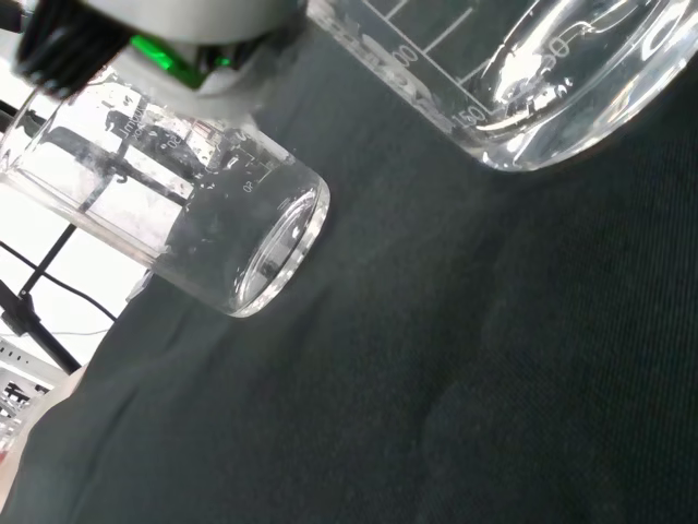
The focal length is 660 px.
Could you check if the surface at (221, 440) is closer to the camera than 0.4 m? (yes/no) Yes
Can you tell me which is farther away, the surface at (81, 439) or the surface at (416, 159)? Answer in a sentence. In this photo, of the surface at (81, 439) and the surface at (416, 159), the more distant one is the surface at (81, 439).
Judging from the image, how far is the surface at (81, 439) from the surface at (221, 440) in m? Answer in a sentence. The direct distance between the surface at (81, 439) and the surface at (221, 440) works out to 0.200 m.
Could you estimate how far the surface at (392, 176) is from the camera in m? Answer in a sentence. The surface at (392, 176) lies at roughly 0.203 m from the camera.
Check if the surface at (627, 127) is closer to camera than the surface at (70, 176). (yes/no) Yes
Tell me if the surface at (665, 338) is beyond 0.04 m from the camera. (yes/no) Yes
